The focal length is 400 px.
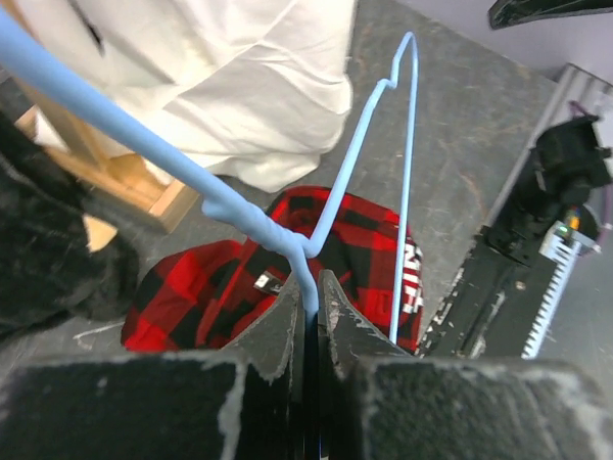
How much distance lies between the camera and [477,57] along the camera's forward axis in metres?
0.686

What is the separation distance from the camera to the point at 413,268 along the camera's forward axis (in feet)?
1.421

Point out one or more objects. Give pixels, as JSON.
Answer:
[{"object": "hanger", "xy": [108, 113]}]

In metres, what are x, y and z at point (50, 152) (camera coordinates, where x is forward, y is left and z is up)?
(0.490, 0.312, 0.094)

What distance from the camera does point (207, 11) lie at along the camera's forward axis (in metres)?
0.345

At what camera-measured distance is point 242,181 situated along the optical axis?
1.803ft

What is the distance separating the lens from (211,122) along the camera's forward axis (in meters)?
0.432

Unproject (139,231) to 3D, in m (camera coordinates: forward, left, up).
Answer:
(0.516, 0.214, -0.002)

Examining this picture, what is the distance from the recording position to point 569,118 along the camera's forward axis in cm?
63.7

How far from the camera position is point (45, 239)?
388 millimetres

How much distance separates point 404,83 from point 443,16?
197 mm

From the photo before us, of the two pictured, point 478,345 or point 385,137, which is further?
point 385,137

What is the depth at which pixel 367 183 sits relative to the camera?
1.856 ft

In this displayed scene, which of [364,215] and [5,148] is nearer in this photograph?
[364,215]

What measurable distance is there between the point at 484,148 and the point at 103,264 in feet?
1.790

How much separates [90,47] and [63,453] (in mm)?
603

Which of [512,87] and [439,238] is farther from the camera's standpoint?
[512,87]

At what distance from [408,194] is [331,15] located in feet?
1.043
